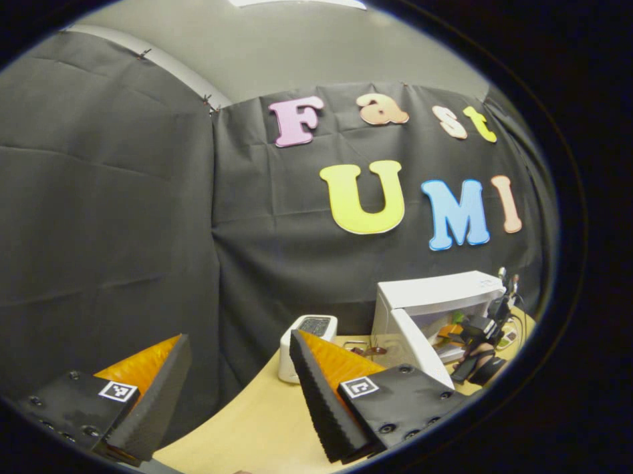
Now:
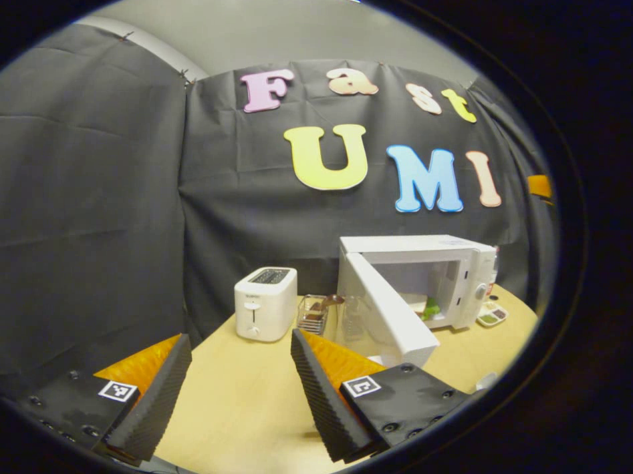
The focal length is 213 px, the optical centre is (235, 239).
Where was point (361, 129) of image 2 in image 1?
[396, 166]
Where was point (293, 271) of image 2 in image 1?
[333, 319]
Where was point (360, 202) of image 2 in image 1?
[396, 244]
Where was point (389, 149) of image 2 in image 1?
[423, 186]
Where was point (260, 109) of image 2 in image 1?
[292, 144]
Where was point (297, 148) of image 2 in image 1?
[334, 189]
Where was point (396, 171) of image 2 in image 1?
[430, 209]
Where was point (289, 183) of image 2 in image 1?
[326, 227]
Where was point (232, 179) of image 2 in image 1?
[269, 222]
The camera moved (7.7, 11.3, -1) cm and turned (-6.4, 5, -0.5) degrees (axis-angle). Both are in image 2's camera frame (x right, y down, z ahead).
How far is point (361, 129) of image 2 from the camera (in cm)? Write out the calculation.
In image 1: (396, 166)
Lens distortion: too large to triangulate
Depth by eye ≈ 67.4 cm
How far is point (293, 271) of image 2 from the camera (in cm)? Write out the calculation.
In image 1: (333, 319)
Lens distortion: too large to triangulate
Depth by eye ≈ 62.8 cm
